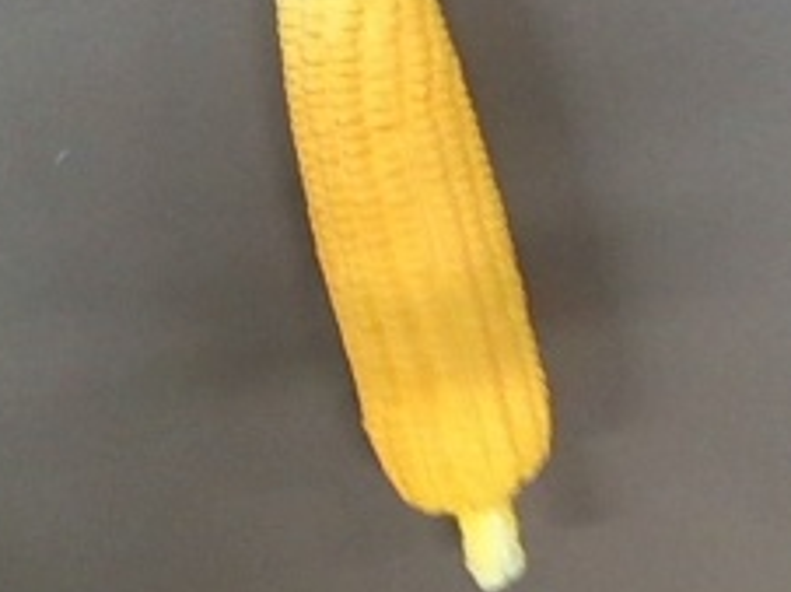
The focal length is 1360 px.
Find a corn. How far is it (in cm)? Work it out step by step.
Position in the image: (404, 208)
Endpoints: (311, 230), (493, 179)
Apparent span = sqrt((493 - 311)^2 + (230 - 179)^2) = 189 px
Actual span ≈ 4.8 cm
Depth = focal length * actual span / apparent span = 1360 * 4.8 / 189 = 34.5 cm
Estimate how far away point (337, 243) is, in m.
0.34
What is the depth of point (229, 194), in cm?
37.9
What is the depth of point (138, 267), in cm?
38.7
